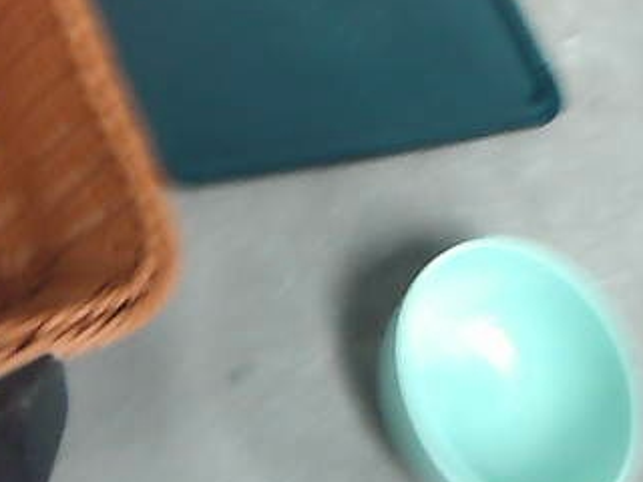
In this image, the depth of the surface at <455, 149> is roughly 0.49 m.
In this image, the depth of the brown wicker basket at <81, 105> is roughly 0.35 m.
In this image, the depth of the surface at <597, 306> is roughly 0.42 m.
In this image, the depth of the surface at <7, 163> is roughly 0.37 m.
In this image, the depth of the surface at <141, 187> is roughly 0.33 m.
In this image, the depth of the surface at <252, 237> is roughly 0.42 m.
